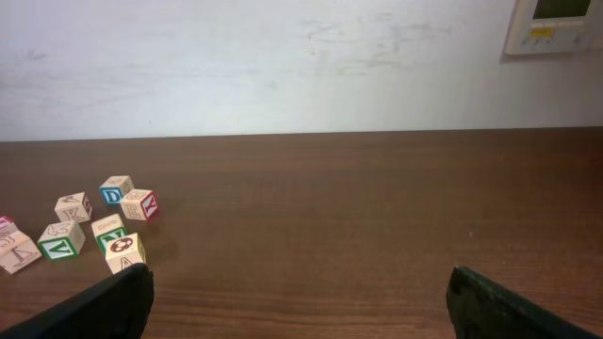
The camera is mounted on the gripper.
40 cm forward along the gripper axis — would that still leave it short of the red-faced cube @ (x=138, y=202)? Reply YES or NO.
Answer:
NO
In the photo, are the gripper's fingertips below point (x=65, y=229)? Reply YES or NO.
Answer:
YES.
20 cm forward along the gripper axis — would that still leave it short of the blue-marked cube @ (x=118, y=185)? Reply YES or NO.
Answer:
YES
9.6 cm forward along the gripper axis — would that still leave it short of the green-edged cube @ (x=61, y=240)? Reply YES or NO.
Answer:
YES
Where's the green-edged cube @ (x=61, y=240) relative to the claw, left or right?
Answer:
Should be left.
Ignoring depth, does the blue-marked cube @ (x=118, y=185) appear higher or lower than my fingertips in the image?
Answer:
The blue-marked cube @ (x=118, y=185) is higher in the image.
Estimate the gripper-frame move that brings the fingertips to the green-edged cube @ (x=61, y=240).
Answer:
The fingertips will meet the green-edged cube @ (x=61, y=240) after a gripper-frame move of 26.6 cm to the left, 14.3 cm down and 20.0 cm forward.
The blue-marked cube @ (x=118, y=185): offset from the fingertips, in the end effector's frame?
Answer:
Move the gripper 25.6 cm to the left, 12.8 cm down and 30.6 cm forward.
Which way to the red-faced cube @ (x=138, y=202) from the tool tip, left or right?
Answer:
My answer: left.
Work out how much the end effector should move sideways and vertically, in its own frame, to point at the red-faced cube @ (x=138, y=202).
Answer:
The sideways and vertical offset from the gripper's axis to the red-faced cube @ (x=138, y=202) is 20.6 cm to the left and 13.0 cm down.
